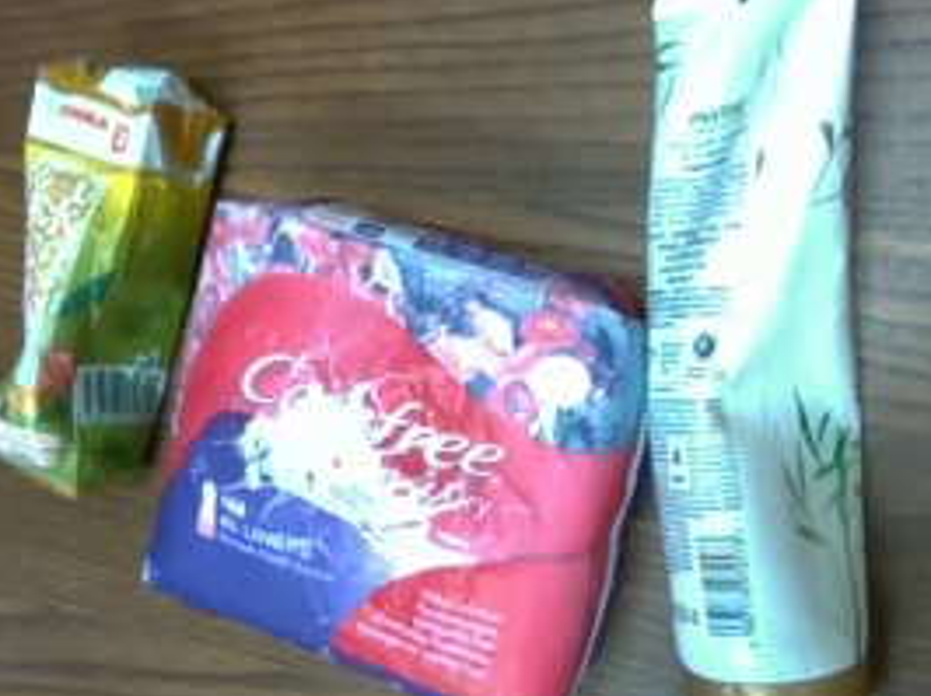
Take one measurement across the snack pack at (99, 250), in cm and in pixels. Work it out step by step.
Actual span ≈ 13.5 cm
Edge pixels: (45, 484), (142, 68)
Span in the image = √((142 − 45)² + (484 − 68)²) = 427 px
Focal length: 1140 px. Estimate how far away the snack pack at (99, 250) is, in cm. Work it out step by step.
Distance from the camera = focal length × actual span / span in the image = 1140 × 13.5 / 427 = 36.0 cm
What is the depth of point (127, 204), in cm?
34.7
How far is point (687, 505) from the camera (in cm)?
28.3
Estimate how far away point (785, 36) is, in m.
0.274
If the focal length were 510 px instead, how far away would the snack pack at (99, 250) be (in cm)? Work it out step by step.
Distance from the camera = focal length × actual span / span in the image = 510 × 13.5 / 427 = 16.1 cm
